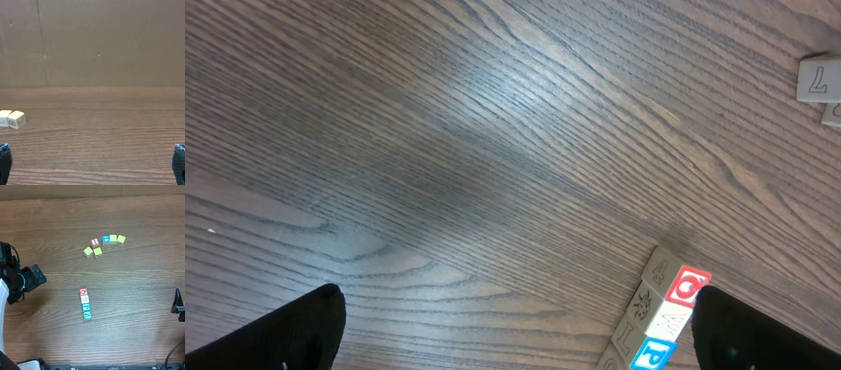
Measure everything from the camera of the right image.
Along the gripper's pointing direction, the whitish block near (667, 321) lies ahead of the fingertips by 10.5cm.
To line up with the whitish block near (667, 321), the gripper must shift right.
